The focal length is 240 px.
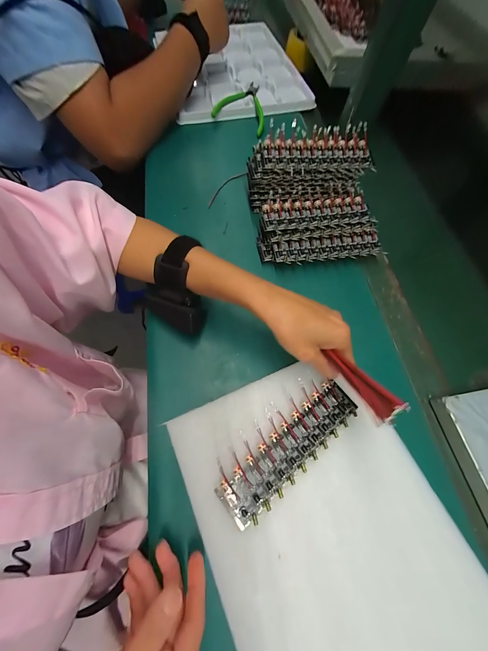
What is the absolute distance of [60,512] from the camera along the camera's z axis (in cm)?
16.8

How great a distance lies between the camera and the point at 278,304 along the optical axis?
0.217 meters

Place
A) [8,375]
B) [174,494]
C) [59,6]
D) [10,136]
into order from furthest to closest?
[10,136], [59,6], [174,494], [8,375]

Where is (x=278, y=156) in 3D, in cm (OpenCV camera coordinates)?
(4.8, -23.6, 34.0)

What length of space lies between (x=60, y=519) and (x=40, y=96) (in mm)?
500

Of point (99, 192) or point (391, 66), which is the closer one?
point (99, 192)

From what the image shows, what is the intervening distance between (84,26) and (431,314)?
84.5 centimetres

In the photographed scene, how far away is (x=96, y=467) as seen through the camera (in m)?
0.199

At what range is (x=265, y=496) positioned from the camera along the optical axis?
22.9 centimetres

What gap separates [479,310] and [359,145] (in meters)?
0.511

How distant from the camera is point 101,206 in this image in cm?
22.7

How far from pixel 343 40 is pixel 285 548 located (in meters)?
0.914

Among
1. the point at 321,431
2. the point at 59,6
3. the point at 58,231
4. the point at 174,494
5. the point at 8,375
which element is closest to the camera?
the point at 8,375

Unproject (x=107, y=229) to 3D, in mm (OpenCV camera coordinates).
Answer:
(-128, -90, 230)

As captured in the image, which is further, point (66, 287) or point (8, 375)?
point (66, 287)

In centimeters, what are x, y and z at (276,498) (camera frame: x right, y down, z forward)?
(3.1, 16.3, 23.0)

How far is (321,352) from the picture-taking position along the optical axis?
238mm

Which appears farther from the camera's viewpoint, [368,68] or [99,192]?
[368,68]

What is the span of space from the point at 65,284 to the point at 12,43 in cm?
37.3

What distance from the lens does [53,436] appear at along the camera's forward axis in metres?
0.168

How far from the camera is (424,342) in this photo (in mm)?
328

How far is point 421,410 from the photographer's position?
0.927 feet

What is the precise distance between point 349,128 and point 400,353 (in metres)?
0.333
